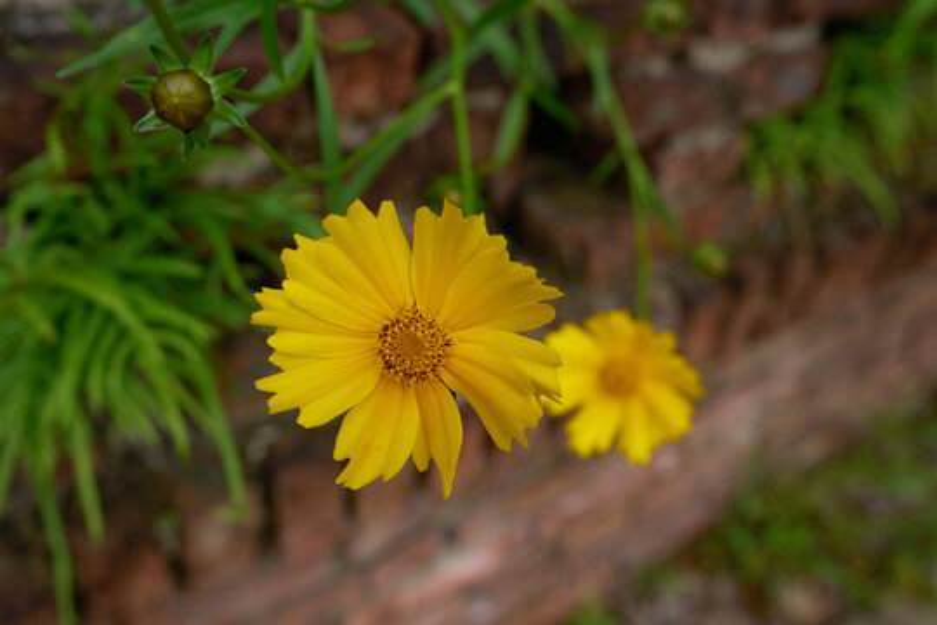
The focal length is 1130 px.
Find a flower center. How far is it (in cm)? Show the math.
Location: (412, 346)
Edge pixels: (408, 309), (417, 381)
Span in the image = √((417 − 408)² + (381 − 309)²) = 73 px
True span ≈ 1.2 cm
Depth = focal length × true span ÷ span in the image = 1130 × 1.2 ÷ 73 = 18.6 cm
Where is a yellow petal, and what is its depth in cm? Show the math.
Location: (313, 381)
Edge pixels: (259, 389), (373, 360)
Span in the image = √((373 − 259)² + (389 − 360)²) = 118 px
True span ≈ 1.9 cm
Depth = focal length × true span ÷ span in the image = 1130 × 1.9 ÷ 118 = 18.2 cm
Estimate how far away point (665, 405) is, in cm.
27.3
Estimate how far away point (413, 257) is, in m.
0.185
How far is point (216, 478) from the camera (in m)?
0.293
